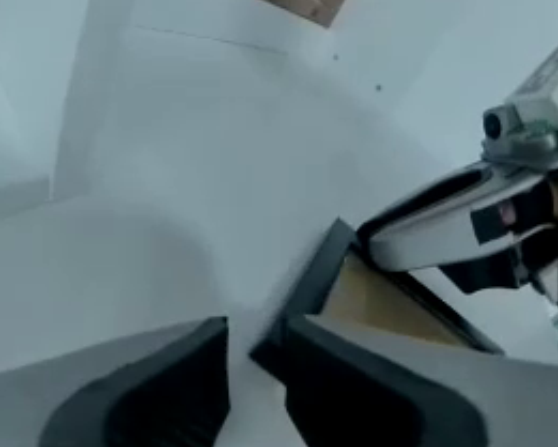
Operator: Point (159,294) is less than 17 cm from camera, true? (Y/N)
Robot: Y
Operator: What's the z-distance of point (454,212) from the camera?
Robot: 17.5 cm
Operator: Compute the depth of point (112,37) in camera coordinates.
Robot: 8.1 cm
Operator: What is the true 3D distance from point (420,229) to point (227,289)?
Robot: 11.4 cm
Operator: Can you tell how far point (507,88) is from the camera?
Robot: 55.3 cm
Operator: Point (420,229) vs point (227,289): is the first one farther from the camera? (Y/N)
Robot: Y
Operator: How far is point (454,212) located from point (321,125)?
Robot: 25.3 cm
